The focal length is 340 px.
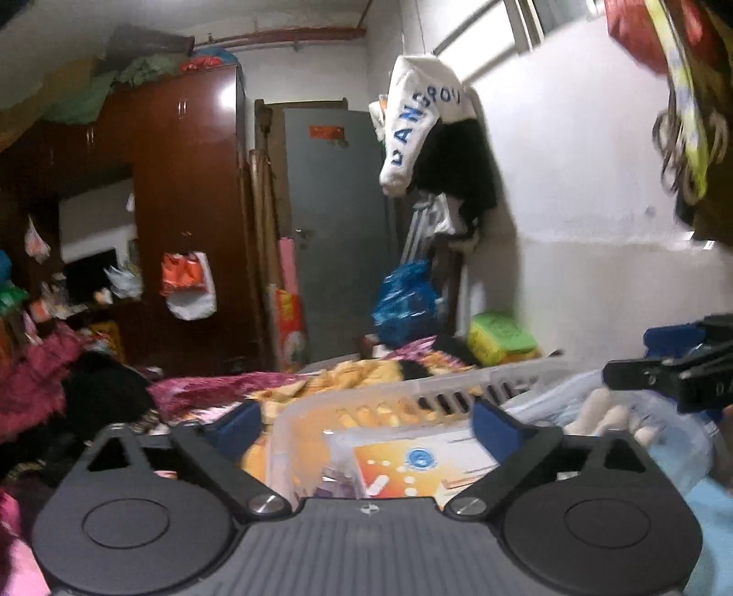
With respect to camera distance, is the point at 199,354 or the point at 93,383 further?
the point at 199,354

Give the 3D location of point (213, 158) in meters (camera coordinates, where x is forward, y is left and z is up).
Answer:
(1.851, 0.982, 1.069)

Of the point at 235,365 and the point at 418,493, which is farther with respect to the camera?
the point at 235,365

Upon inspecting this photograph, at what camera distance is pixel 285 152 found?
222.9 cm

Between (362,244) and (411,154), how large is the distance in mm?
1550

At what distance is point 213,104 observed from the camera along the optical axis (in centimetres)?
174.3

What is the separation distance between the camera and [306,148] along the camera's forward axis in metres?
2.245

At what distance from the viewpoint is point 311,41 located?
2.164 metres

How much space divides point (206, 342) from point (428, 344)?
1579mm

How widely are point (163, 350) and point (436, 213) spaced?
193.5 centimetres

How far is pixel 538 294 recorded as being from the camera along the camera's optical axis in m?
1.053

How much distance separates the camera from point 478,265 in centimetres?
140.5

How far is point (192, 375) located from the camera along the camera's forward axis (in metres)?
2.126

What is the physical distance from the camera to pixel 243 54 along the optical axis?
6.855ft

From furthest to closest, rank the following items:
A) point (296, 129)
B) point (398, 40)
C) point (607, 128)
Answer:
point (296, 129)
point (398, 40)
point (607, 128)

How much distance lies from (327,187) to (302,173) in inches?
8.53

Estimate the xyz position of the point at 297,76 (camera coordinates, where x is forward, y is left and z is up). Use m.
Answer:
(2.264, 0.578, 2.079)

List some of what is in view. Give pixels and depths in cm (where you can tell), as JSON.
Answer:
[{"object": "clear plastic basket", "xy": [458, 383]}, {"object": "orange-and-white box", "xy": [426, 467], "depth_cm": 18.3}]
